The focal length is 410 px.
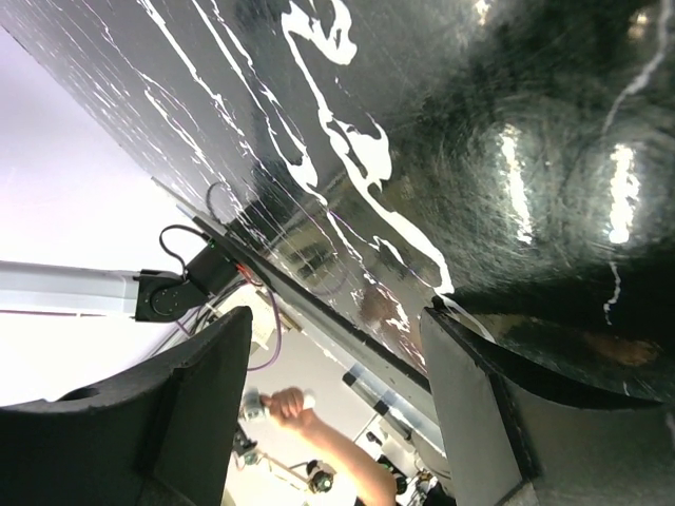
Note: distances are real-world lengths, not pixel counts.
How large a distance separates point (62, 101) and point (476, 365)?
0.783m

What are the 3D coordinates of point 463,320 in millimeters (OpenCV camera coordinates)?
(39, 20, 133)

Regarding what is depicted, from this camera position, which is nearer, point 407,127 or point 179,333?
point 407,127

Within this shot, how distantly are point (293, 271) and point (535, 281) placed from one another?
26.2 cm

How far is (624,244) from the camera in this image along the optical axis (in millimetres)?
58

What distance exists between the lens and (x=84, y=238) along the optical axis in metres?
0.751

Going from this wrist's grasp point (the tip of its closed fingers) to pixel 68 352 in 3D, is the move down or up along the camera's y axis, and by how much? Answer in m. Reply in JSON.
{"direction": "down", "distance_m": 0.169}

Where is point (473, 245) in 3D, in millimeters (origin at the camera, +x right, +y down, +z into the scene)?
(29, -3, 90)

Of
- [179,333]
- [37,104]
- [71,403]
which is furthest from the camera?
[179,333]

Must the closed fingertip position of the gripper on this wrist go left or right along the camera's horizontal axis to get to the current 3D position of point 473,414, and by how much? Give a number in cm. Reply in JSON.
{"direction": "right", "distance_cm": 3.1}

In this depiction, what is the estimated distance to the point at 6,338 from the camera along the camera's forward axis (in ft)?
2.367

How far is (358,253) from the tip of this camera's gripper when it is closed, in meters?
0.025

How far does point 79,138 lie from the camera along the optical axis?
68.4 cm

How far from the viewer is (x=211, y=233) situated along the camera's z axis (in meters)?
0.589

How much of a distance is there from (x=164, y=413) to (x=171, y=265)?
875 mm

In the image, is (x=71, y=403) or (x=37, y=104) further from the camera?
(x=37, y=104)

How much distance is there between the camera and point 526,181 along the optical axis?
0.064 meters

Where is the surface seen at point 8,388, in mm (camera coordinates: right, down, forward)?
(-626, 246, 768)

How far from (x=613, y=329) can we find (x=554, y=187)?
35 mm

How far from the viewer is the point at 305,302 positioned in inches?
16.95

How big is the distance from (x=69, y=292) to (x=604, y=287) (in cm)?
58.2

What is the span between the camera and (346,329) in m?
0.373

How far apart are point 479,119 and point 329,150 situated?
0.052m

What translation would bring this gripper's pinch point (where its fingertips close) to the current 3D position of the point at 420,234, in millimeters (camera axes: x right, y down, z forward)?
(22, -25, -43)

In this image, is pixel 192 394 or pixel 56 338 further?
pixel 56 338

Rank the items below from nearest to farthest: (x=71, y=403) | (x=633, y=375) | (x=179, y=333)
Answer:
(x=71, y=403)
(x=633, y=375)
(x=179, y=333)

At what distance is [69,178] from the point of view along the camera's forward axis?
0.698 metres
